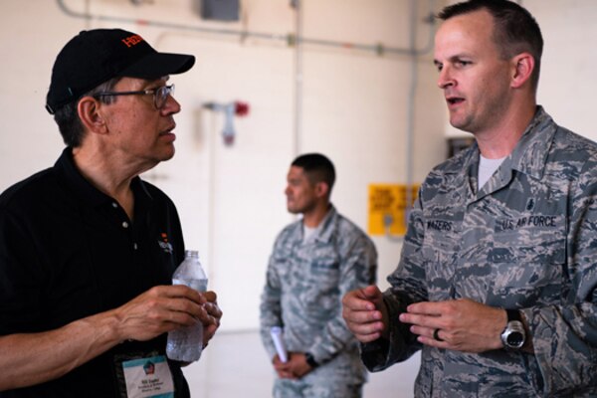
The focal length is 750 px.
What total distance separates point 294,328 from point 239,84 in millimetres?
4262

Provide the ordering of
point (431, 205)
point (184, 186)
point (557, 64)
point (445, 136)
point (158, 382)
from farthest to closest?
point (445, 136) > point (184, 186) > point (557, 64) > point (431, 205) > point (158, 382)

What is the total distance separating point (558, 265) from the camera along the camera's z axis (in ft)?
6.14

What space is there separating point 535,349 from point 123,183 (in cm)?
114

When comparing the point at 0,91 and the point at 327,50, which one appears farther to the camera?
the point at 327,50

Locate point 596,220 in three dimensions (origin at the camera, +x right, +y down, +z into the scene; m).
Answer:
(0.72, 0.05, 1.81)

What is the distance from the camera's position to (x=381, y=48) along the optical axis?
8562 millimetres

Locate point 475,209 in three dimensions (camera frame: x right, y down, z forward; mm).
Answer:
(485, 29, 2051)

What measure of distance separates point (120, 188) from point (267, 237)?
5906 mm

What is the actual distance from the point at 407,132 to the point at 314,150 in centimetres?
131

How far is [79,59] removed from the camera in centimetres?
189

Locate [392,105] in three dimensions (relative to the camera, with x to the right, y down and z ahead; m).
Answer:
(1.09, -1.08, 8.68)

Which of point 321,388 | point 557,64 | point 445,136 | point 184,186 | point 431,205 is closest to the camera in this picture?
point 431,205

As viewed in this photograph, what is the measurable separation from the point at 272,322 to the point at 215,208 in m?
3.68

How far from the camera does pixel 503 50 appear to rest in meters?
2.04

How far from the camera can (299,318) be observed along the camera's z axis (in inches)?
151

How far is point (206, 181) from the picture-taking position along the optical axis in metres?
7.51

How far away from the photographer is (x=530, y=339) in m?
1.80

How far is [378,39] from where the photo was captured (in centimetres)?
856

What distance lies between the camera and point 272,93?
25.8ft

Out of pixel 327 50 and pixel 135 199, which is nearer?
pixel 135 199

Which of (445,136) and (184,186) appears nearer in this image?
(184,186)

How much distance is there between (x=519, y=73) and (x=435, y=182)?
1.33ft
